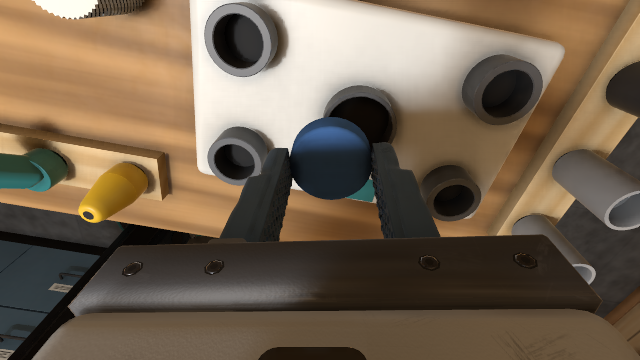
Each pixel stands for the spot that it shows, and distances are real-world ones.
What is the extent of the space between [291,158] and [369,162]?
0.132 ft

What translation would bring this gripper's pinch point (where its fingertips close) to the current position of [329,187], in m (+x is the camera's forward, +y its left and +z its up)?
(0.002, 0.001, -0.014)

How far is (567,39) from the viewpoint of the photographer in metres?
0.241

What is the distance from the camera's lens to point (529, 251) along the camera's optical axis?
7.0cm

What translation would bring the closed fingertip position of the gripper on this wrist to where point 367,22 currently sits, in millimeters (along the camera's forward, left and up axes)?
(30, -24, 90)

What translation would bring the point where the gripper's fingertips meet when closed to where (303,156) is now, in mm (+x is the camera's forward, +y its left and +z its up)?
(-7, 14, 2)

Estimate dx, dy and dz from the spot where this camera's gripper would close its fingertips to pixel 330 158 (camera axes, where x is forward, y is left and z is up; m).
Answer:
(-0.007, 0.000, 0.001)

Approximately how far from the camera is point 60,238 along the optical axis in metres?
1.517

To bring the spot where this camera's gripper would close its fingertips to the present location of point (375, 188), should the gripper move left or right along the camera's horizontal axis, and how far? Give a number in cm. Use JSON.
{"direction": "right", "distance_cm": 2.1}

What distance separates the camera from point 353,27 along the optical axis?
0.640 ft

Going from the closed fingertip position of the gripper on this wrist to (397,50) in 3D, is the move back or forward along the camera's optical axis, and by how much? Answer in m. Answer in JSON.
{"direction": "forward", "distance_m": 0.037}

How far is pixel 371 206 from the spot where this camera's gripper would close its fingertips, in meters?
0.184

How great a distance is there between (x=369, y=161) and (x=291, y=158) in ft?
0.132

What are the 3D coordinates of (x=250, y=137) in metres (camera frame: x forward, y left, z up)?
(0.225, 0.052, 0.032)

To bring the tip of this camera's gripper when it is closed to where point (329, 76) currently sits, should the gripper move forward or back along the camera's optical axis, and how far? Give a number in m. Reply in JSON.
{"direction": "forward", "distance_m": 0.048}

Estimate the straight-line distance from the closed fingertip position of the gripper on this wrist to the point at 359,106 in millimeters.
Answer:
76

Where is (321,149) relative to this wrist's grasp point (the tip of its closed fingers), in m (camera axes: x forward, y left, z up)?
(-0.010, 0.005, 0.006)

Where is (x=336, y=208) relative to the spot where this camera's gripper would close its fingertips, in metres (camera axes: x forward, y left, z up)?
(0.176, -0.013, -0.042)

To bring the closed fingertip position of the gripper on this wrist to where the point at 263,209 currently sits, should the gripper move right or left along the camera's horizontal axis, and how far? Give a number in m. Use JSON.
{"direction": "left", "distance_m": 0.027}

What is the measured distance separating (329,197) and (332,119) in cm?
4.3
